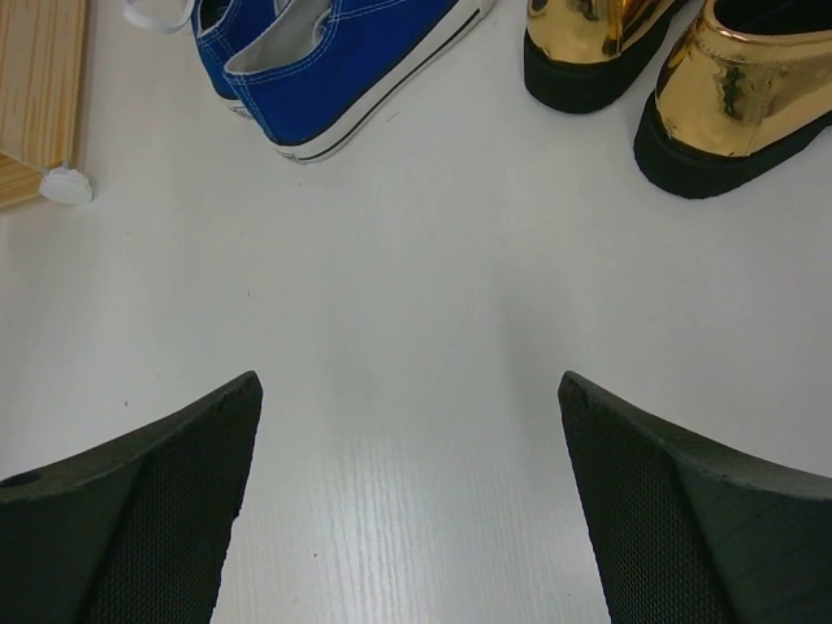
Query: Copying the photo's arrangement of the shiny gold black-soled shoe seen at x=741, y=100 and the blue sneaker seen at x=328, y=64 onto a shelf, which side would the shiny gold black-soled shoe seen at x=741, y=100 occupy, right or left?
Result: Right
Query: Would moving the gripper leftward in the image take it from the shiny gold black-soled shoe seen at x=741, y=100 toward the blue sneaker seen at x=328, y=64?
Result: Yes
